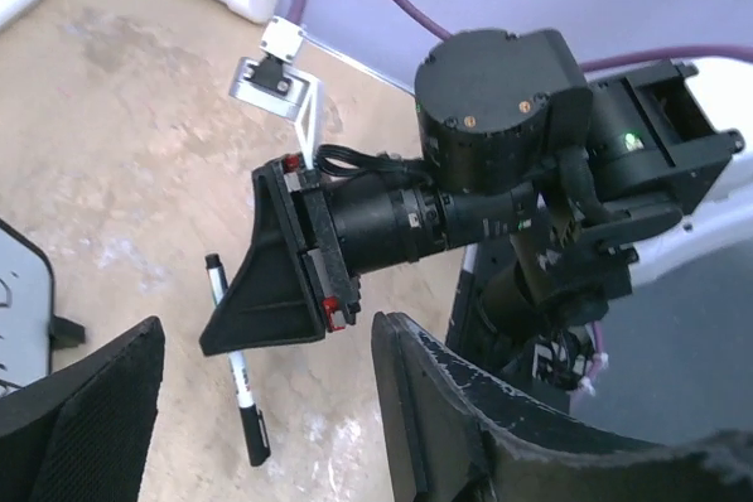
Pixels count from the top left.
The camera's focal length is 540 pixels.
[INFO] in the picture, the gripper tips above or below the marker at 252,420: Above
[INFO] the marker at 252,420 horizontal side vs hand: Left
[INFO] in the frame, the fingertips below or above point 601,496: Above
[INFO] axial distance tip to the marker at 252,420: 0.06 meters
